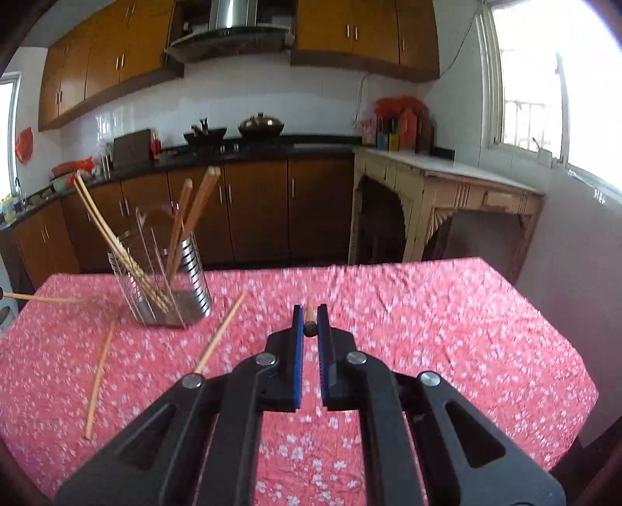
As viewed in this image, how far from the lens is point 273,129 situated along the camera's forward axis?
1.38m

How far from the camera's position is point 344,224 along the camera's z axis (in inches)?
60.77

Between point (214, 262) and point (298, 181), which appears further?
point (214, 262)

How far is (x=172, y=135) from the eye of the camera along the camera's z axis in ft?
5.03

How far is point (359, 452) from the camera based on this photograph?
0.17 meters

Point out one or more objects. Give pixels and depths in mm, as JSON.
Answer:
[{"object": "metal holder", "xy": [186, 287], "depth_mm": 295}]

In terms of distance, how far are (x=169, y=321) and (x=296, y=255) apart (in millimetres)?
1312

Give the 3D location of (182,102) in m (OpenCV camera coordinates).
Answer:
(-1.017, -1.207, 1.424)

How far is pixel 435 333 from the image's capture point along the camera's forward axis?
0.31 meters

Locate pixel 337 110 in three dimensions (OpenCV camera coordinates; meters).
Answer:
(0.218, -1.152, 1.665)

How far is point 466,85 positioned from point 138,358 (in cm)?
198.1

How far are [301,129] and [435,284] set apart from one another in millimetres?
1682

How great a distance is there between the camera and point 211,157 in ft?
4.06

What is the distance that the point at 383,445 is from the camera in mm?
42

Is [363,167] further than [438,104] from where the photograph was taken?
No

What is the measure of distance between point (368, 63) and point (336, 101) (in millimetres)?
430

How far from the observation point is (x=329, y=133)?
1751mm
